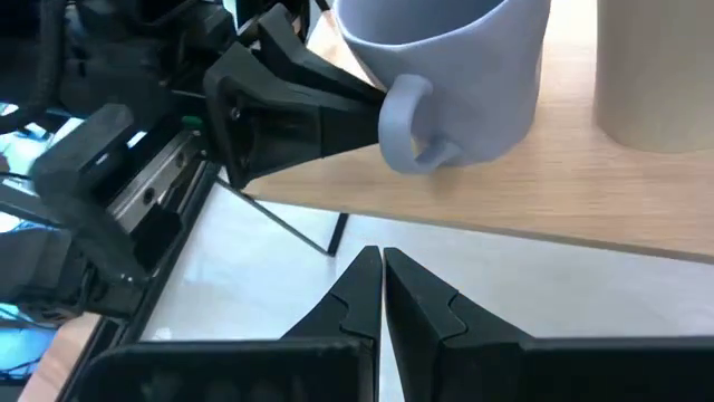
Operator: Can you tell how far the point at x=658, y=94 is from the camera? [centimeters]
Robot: 14.0
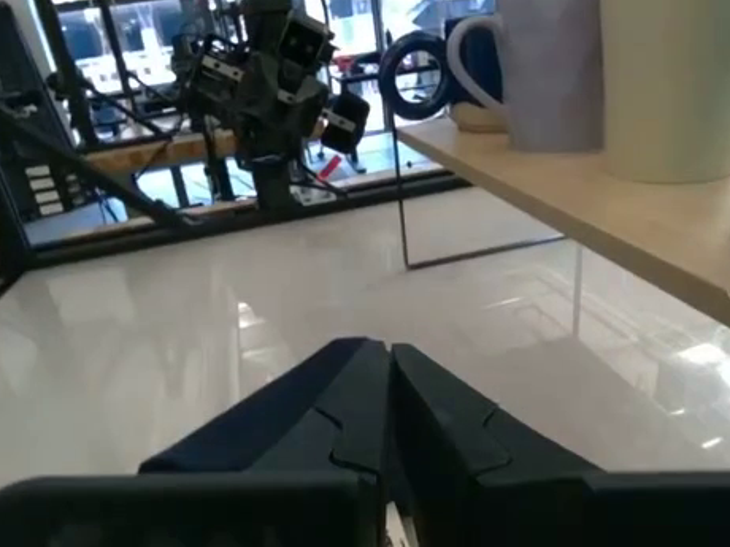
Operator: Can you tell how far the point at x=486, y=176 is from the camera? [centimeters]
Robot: 30.7
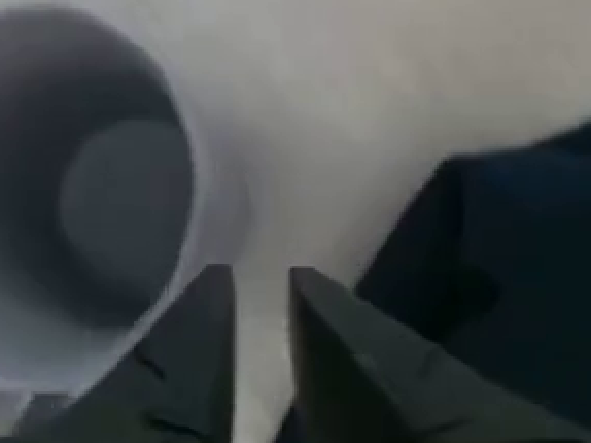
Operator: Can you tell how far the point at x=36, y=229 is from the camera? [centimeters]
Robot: 22.2
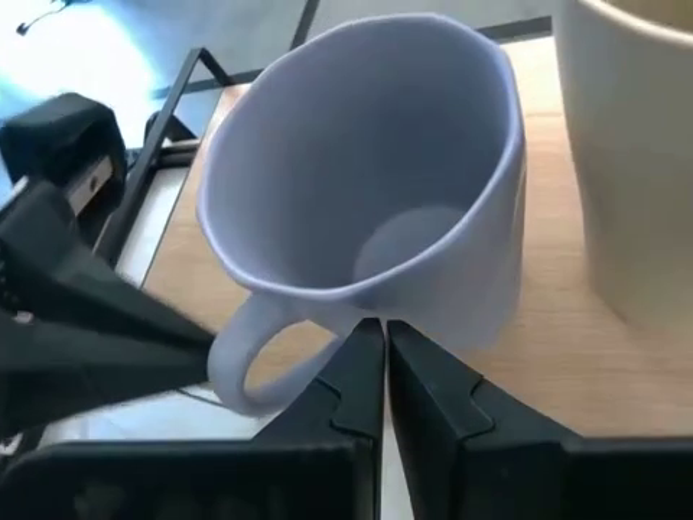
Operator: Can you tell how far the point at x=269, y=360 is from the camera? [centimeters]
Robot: 21.9
